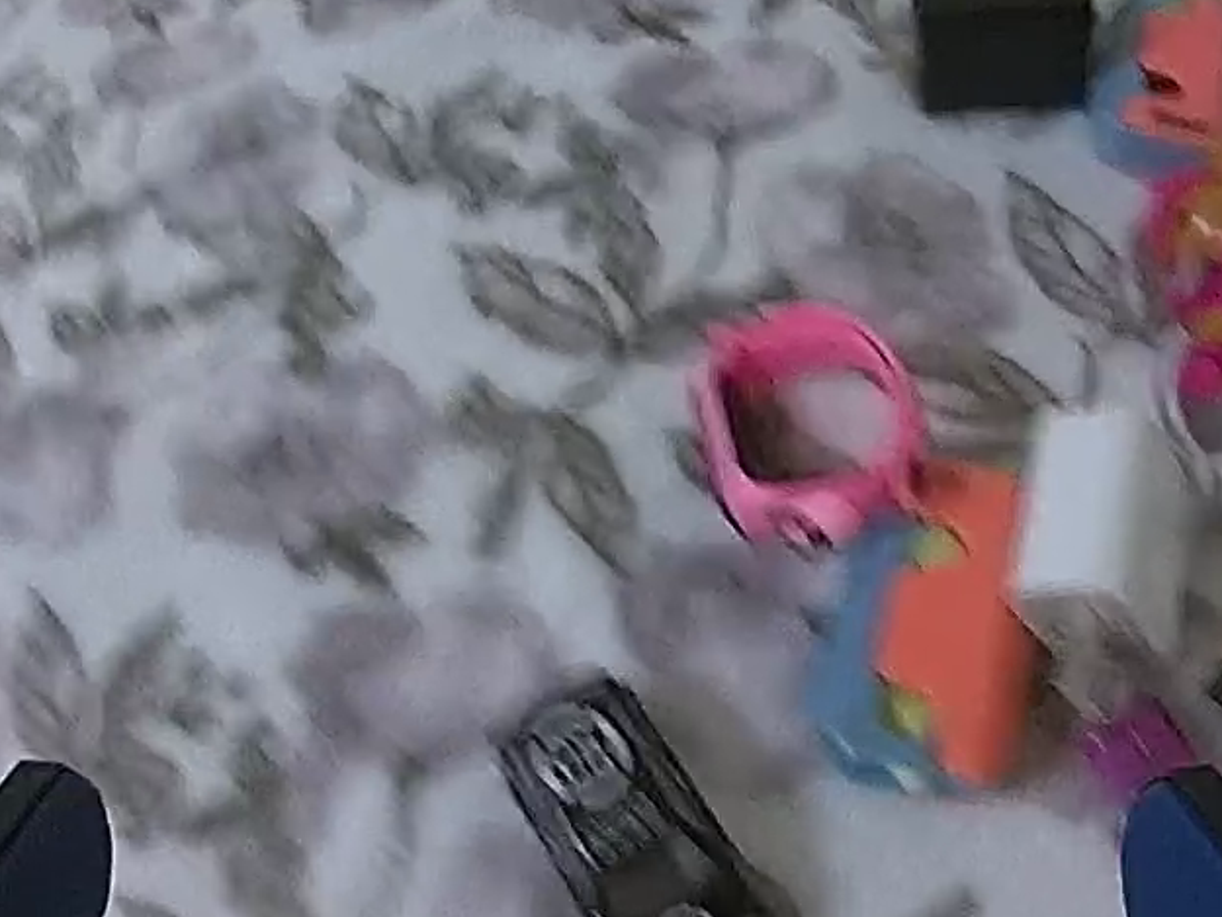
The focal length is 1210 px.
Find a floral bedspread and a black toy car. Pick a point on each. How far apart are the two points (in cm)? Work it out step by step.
Floral bedspread: pixel (225, 182), depth ~ 37.6 cm
Black toy car: pixel (640, 863), depth ~ 22.2 cm
Offset across the image ~ 21.1 cm
Depth offset = 37.6 - 22.2 = 15.4 cm
Distance = sqrt(offset across the image**2 + depth offset**2) = sqrt(21.1**2 + 15.4**2) = 26.1 cm
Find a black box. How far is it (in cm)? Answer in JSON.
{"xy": [998, 32], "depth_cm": 30.7}
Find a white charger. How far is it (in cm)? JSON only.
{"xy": [1099, 534], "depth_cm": 22.1}
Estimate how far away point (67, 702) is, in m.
0.288
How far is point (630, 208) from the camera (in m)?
0.338
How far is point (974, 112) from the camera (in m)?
0.332
